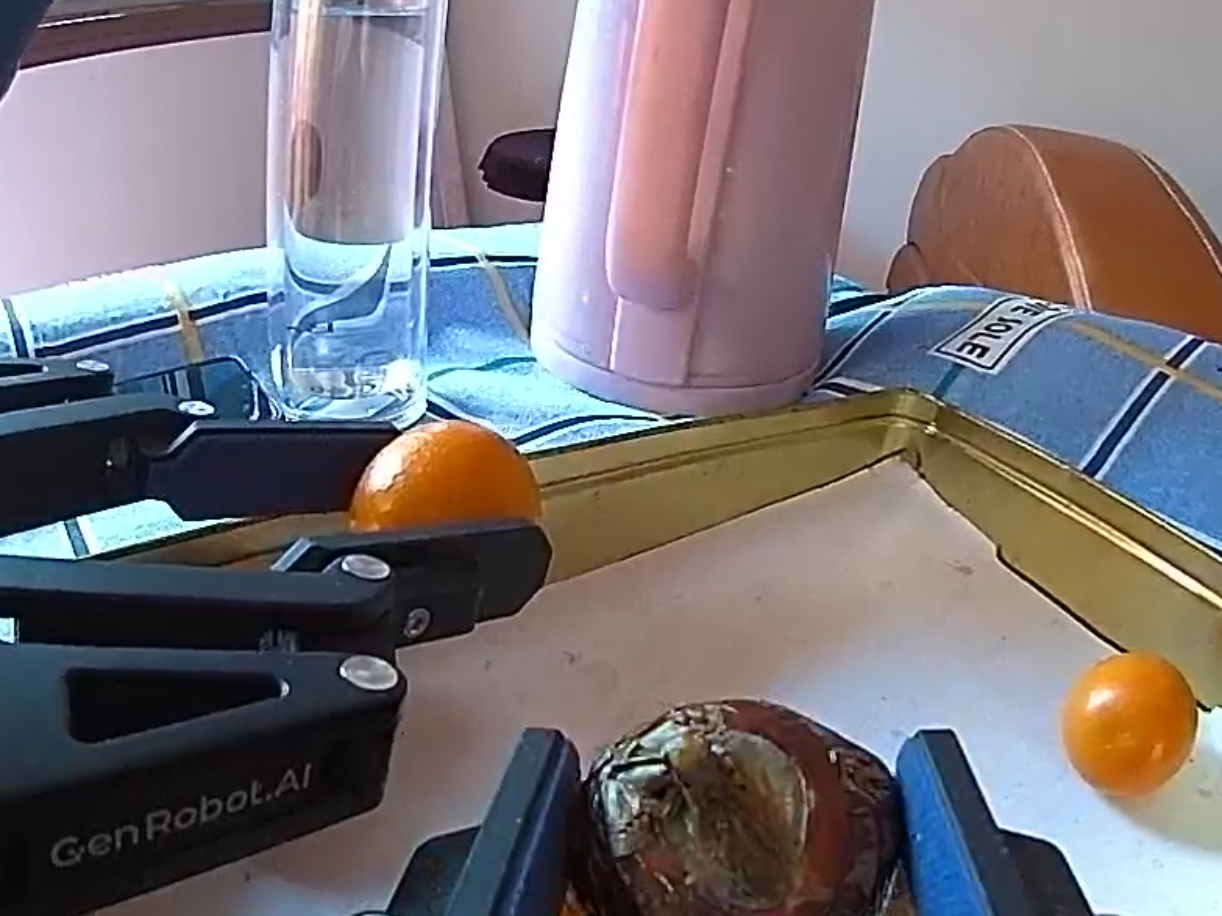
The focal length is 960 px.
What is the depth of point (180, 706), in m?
0.090
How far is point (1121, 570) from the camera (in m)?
0.277
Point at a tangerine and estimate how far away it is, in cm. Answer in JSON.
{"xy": [447, 472], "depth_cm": 17.1}
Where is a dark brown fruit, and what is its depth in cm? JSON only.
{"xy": [732, 838], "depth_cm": 10.3}
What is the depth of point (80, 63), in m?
1.044
